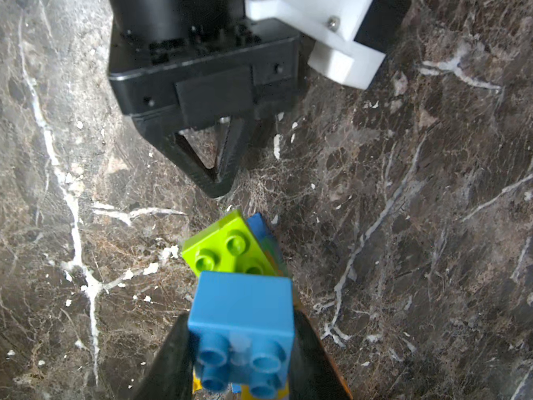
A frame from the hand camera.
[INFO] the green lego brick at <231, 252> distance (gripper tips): 2.7 cm
